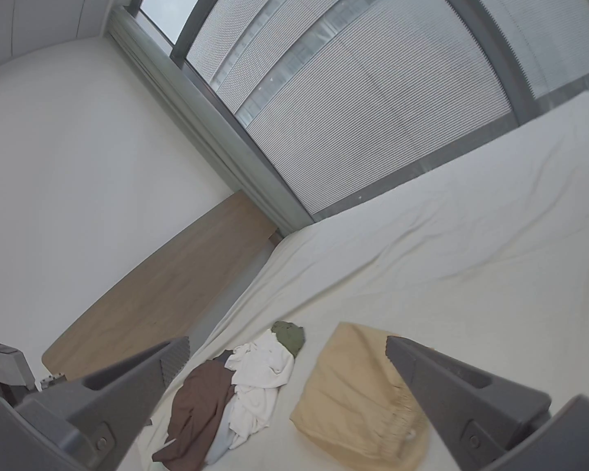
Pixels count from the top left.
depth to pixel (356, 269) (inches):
25.7
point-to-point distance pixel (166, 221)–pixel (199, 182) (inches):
14.4
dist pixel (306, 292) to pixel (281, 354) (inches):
10.3
